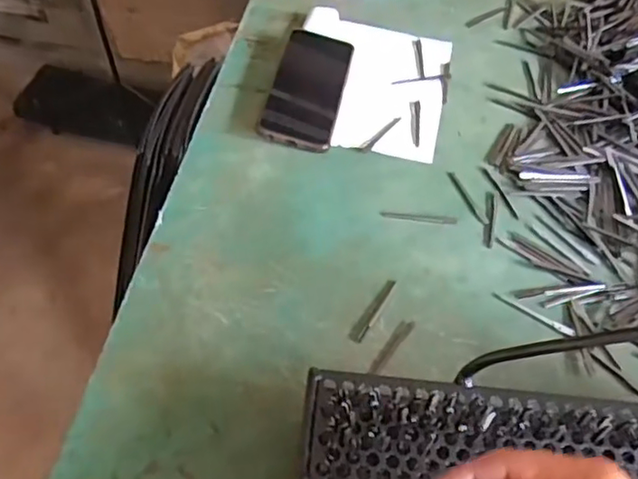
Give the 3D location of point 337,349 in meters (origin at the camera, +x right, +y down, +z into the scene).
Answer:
(0.014, 0.086, 0.470)

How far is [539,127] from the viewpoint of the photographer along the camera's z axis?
0.631 metres

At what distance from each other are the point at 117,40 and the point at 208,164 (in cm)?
97.3

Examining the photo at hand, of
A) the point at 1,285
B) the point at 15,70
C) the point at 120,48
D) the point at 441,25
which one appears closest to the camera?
the point at 441,25

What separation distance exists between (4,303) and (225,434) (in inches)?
36.26

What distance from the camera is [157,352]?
45.6cm

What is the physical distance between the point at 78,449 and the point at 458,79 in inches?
20.91

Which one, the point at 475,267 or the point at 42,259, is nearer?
the point at 475,267

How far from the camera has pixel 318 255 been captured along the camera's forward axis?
52.6 cm

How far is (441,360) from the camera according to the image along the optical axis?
0.470 m

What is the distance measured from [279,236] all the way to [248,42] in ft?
0.908

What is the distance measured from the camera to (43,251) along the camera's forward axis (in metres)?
1.233

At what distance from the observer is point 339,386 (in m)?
0.383

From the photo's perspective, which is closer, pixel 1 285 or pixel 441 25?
pixel 441 25

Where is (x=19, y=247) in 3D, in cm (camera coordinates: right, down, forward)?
(-61.7, 1.6, 123.9)

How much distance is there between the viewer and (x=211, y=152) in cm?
58.6

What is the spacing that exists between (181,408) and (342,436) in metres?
0.137

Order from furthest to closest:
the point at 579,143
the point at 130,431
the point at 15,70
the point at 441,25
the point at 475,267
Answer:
1. the point at 15,70
2. the point at 441,25
3. the point at 579,143
4. the point at 475,267
5. the point at 130,431

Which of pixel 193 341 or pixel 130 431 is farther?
pixel 193 341

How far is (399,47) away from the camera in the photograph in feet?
2.299

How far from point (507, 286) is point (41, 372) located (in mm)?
908

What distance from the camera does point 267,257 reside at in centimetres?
52.4

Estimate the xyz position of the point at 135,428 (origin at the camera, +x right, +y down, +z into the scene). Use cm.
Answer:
(-12.9, 13.3, 42.2)
